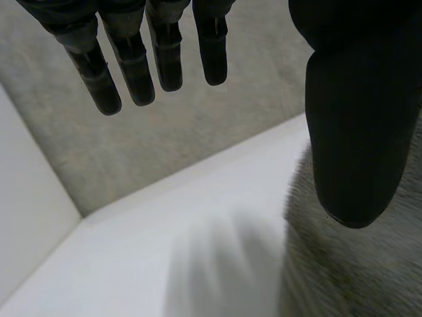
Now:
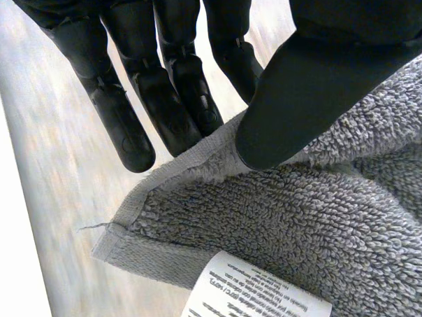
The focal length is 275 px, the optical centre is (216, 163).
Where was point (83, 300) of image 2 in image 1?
[34, 90]
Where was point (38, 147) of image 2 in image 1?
out of view
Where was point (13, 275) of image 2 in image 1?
out of view
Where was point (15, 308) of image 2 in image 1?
out of view
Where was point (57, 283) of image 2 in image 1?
[7, 77]
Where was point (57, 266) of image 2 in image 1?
[3, 63]
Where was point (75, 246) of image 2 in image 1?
[13, 44]
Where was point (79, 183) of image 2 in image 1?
out of view
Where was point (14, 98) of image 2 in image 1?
out of view
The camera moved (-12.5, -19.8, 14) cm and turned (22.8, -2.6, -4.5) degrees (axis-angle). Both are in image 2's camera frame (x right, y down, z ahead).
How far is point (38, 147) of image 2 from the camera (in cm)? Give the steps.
Same point in image 1: out of view, so can't triangulate
Depth ≈ 54.9 cm
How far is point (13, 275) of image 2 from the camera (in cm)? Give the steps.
Same point in image 1: out of view, so can't triangulate
Depth ≈ 47.9 cm
